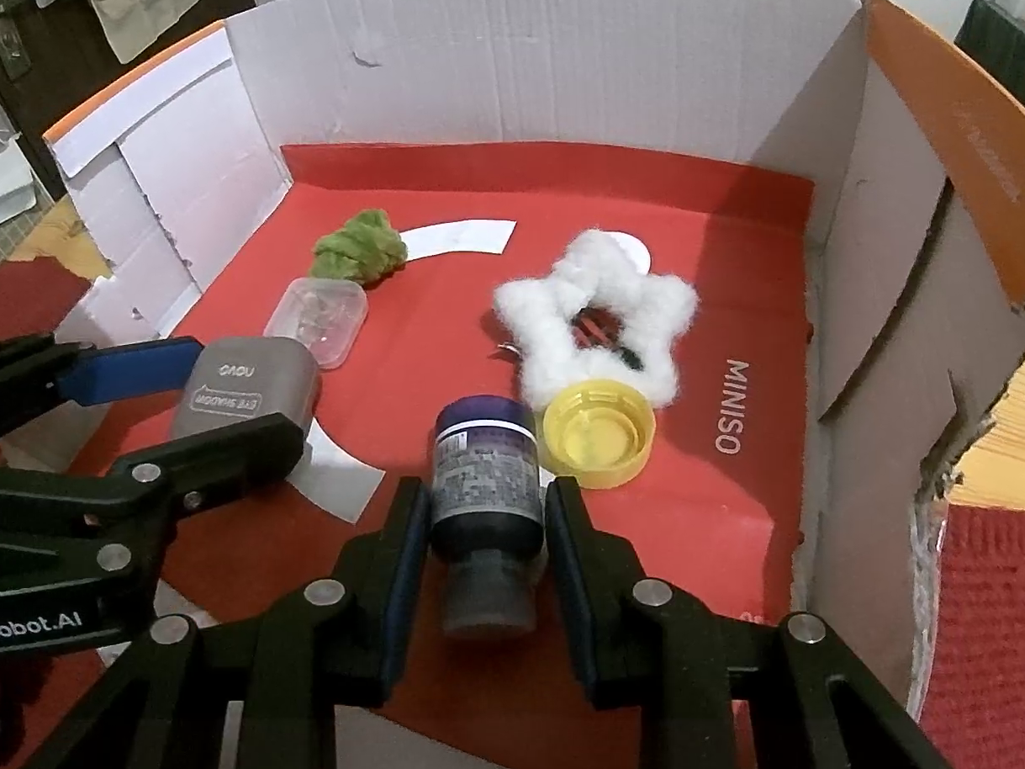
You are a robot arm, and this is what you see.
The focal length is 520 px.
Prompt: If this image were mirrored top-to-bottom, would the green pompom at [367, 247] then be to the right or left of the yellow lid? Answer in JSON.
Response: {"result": "left"}

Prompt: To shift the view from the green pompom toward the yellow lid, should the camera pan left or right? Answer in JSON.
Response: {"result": "right"}

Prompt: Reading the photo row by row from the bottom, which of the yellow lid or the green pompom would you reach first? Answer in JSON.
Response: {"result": "the yellow lid"}

